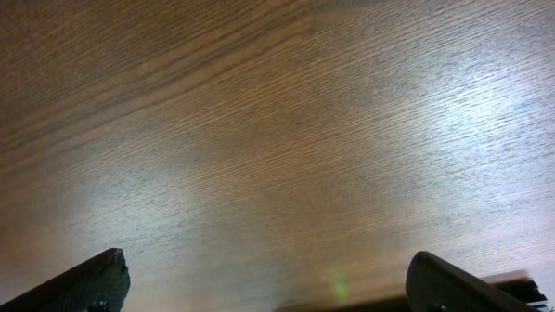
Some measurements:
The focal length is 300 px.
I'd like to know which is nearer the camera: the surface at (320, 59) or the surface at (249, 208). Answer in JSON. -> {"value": "surface at (320, 59)"}
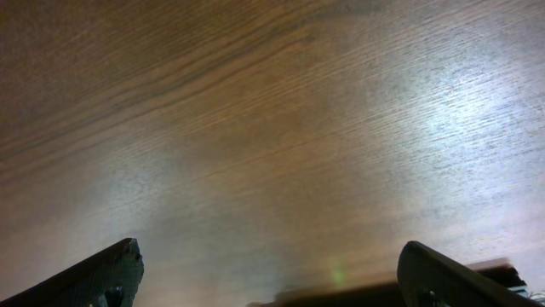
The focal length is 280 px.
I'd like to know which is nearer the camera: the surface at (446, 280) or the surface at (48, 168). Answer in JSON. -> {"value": "surface at (446, 280)"}
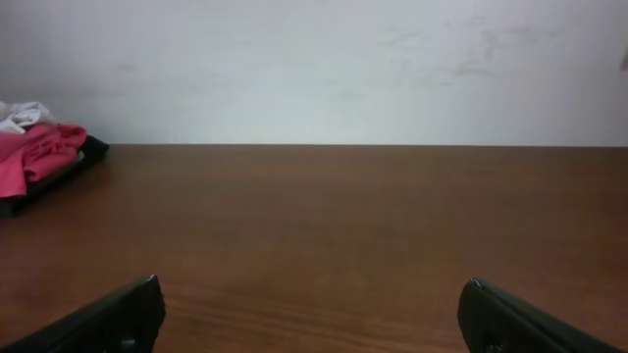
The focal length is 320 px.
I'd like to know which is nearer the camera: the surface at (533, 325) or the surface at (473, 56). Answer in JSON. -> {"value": "surface at (533, 325)"}
